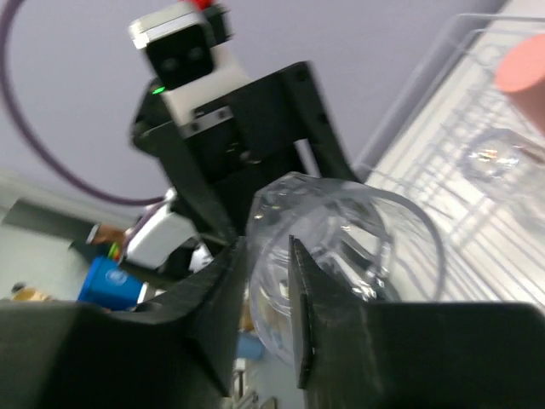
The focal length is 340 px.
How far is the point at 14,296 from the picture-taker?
2.223 m

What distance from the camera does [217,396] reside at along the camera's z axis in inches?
4.34

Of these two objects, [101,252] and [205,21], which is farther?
[101,252]

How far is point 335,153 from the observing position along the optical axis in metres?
0.210

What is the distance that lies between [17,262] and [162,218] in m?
2.935

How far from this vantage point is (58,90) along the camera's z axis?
617mm

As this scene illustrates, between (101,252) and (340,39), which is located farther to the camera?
(101,252)

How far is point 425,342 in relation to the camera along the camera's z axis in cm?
3.1

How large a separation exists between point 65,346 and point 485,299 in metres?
0.501

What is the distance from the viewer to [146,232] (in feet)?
1.503

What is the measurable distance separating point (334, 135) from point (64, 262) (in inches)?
126.20

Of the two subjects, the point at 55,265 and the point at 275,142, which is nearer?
the point at 275,142

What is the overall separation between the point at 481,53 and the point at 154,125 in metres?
0.596

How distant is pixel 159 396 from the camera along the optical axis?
64 millimetres

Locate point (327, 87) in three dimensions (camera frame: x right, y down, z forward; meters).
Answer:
(0.098, -0.236, 0.682)

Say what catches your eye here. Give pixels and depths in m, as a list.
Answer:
- wall [375, 64]: 0.662 m

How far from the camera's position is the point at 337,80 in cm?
67.6

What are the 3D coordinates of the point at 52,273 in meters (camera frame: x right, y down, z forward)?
(-1.838, 0.568, 2.679)
